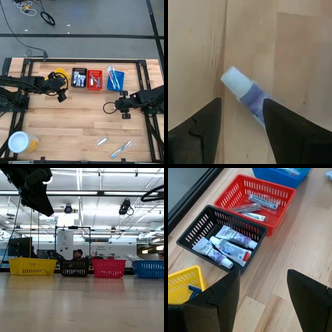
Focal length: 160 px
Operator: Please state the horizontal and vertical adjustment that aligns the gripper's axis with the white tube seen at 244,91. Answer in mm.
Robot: Needs 0 mm left and 2 mm up to point at the white tube seen at 244,91.
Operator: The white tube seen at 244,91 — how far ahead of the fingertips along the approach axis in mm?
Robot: Still 15 mm.
